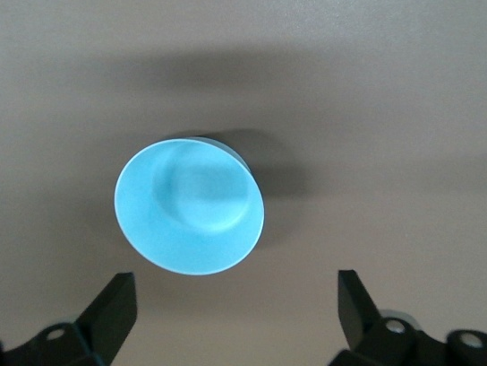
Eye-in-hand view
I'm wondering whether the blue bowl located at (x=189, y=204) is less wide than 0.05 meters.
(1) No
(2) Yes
1
